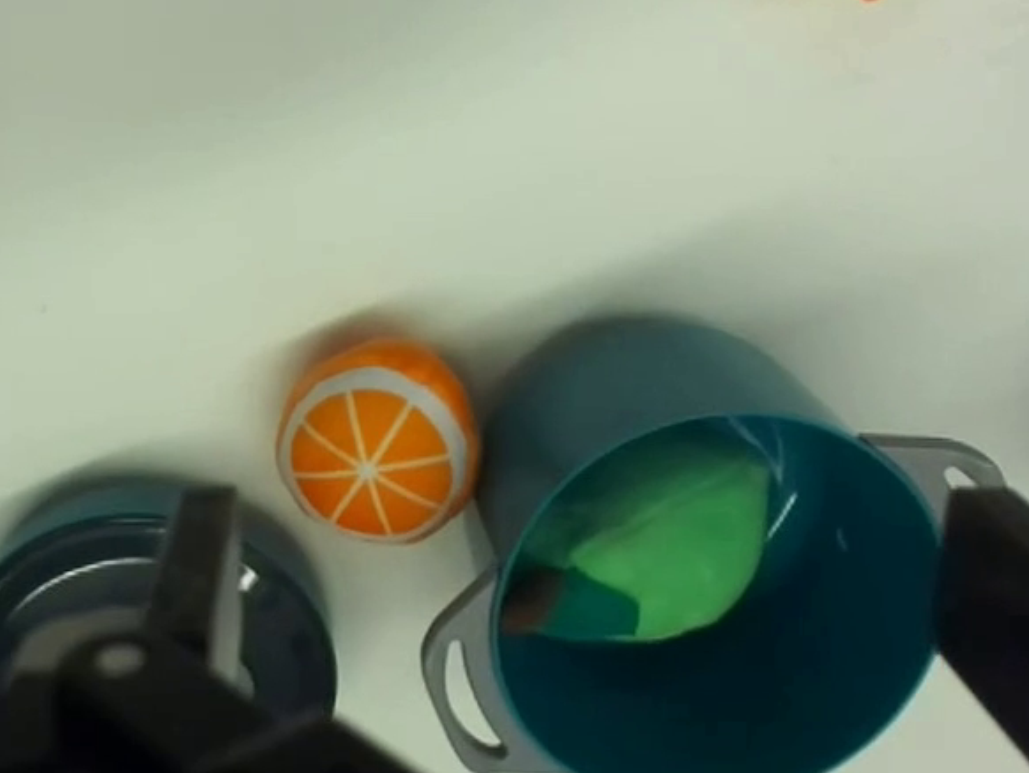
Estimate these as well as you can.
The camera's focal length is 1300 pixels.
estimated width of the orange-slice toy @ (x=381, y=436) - 0.054m
